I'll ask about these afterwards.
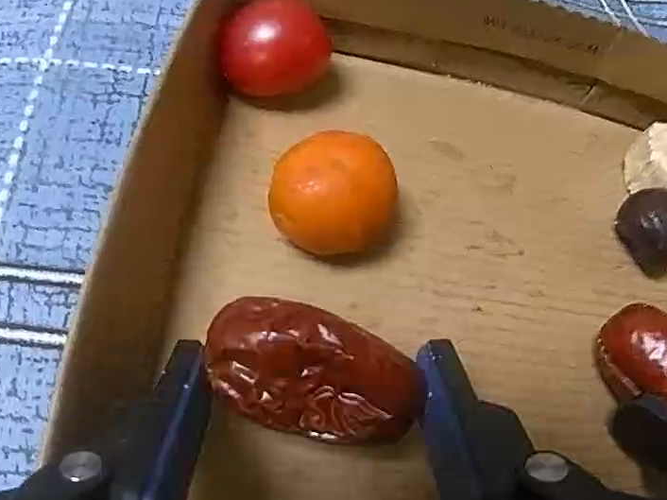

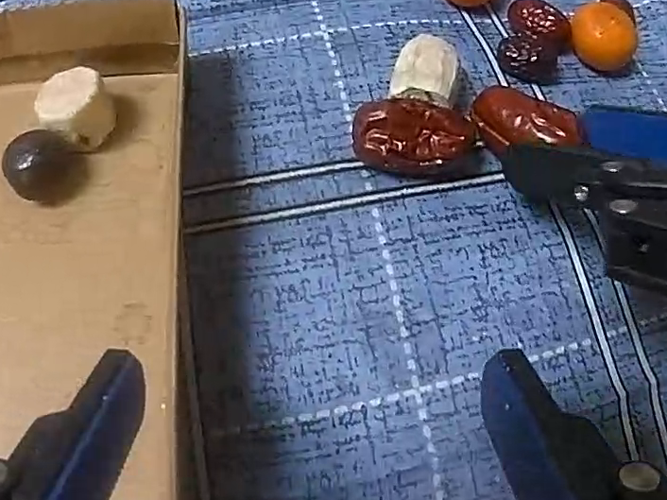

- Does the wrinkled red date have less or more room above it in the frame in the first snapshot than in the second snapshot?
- More.
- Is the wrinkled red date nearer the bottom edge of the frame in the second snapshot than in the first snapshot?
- No.
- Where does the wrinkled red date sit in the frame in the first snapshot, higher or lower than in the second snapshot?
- Lower.
